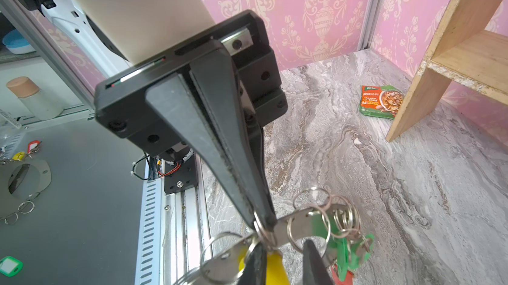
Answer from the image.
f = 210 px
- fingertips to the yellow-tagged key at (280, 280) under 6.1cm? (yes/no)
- Yes
